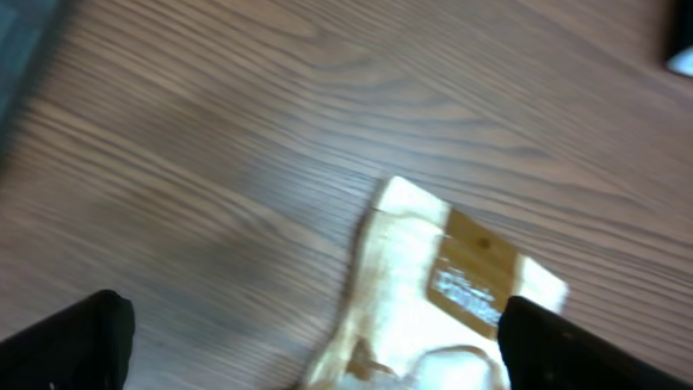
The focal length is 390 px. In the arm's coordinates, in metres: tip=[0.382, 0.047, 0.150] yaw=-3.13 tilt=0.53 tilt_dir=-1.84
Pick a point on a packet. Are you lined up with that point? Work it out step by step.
Packet: pixel (439, 272)
Going straight down, the gripper lands at: (272, 240)
Gap right in the picture ≈ 0.100 m
Gap up in the picture ≈ -0.017 m
Picture right, in the arm's axes = (cos(yaw), sin(yaw)) = (cos(-3.13), sin(-3.13)) = (-1.000, -0.012)
Picture up, in the arm's axes = (-sin(yaw), cos(yaw)) = (0.012, -1.000)
Move = gap right × picture right + gap up × picture up = 0.100 × (-1.000, -0.012) + (-0.017) × (0.012, -1.000) = (-0.100, 0.016) m
Target = tip + move = (0.382, 0.047) + (-0.100, 0.016) = (0.282, 0.063) m
Distance to move = √((-0.100)² + 0.016²) = 0.101 m
Lined up (within 0.02 m)? 0.101 ≥ 0.02, so no
